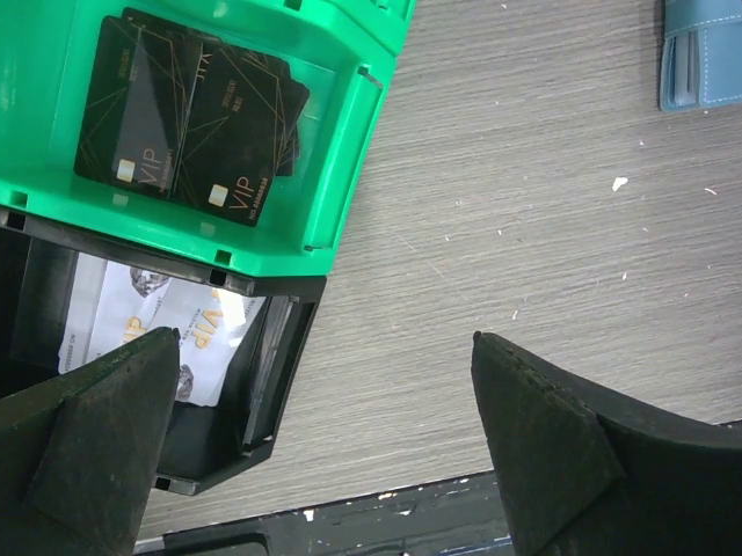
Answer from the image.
Q: Imagine someone sliding the green bin at (27,39) over to the card holder at (733,39). Right or left, in the image?
A: right
Q: Would moving the gripper ahead by 0.22m leave its fingertips short of the green bin at (27,39)? Answer yes or no.
A: no
